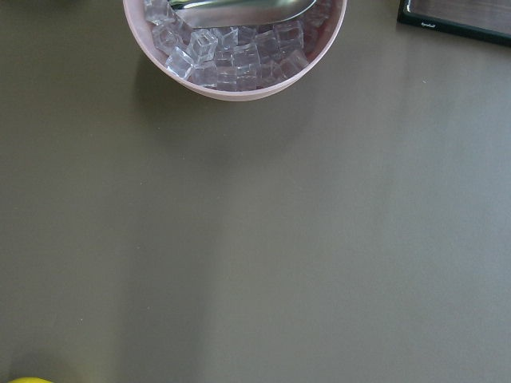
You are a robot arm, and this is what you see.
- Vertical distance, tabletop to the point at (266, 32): 6.1 cm
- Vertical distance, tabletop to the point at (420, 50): 0.0 cm
